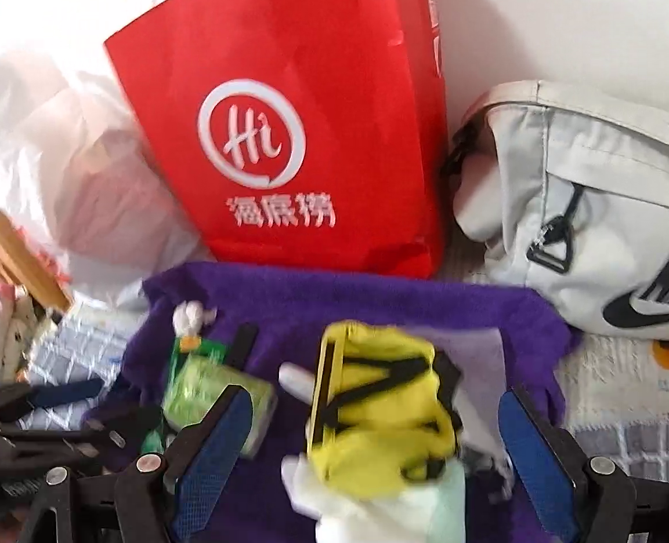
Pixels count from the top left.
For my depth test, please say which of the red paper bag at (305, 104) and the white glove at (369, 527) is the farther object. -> red paper bag
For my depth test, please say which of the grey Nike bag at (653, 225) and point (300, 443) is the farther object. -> point (300, 443)
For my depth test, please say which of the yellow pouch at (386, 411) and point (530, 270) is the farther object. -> point (530, 270)
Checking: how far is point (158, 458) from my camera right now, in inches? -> 2.7
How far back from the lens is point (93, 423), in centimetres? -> 13.3
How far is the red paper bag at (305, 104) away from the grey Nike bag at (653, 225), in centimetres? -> 23.0
